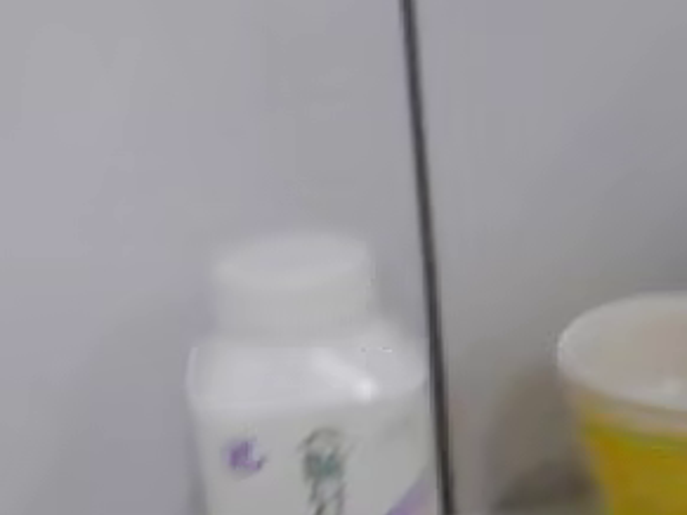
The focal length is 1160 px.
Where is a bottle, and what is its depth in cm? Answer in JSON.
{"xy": [305, 386], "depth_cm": 26.8}
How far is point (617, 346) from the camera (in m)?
0.33
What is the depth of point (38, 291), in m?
0.34
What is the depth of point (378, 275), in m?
0.36
